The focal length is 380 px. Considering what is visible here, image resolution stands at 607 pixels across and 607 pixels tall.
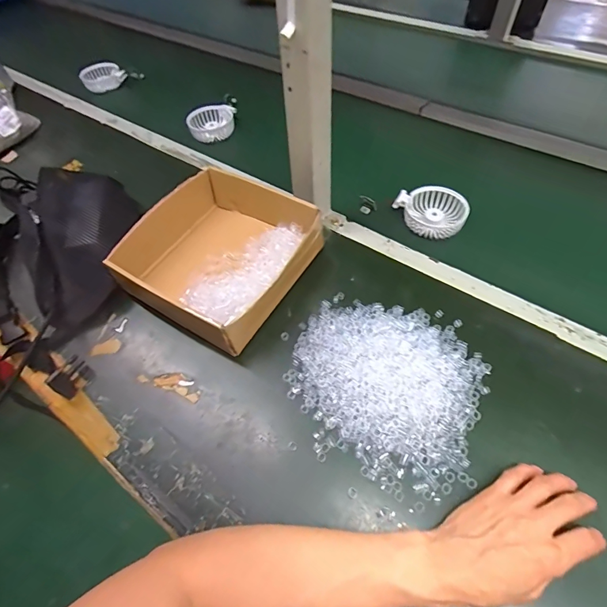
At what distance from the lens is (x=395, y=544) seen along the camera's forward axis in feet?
1.013

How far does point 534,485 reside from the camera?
324 millimetres

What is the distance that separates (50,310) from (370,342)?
0.393 m

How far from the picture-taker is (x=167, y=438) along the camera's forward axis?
40.0cm

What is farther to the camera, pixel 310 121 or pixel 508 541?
pixel 310 121

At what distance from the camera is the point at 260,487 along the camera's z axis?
0.368 metres

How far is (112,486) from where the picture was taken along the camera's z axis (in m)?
1.022

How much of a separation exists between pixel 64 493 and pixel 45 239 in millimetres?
828

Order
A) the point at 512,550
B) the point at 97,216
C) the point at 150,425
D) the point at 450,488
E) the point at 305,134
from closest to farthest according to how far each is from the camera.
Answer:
the point at 512,550 < the point at 450,488 < the point at 150,425 < the point at 305,134 < the point at 97,216

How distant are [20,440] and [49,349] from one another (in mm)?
786

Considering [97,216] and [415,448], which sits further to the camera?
[97,216]

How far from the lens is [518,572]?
0.920 feet

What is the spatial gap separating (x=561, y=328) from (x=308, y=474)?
1.110ft

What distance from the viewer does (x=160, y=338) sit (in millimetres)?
469

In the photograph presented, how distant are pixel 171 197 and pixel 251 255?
13.9 cm

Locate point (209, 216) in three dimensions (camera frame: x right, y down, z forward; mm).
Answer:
(-142, -133, 575)

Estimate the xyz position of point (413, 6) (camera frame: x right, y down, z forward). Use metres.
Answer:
(0.500, -1.345, 1.710)

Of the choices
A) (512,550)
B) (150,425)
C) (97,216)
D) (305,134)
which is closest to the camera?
(512,550)

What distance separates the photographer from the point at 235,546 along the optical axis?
290mm

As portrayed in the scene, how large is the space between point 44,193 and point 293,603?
22.55 inches

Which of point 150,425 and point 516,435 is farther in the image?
point 150,425

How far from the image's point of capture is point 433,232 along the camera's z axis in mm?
557

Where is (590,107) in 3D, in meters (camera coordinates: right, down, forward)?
(0.791, -0.541, 1.042)
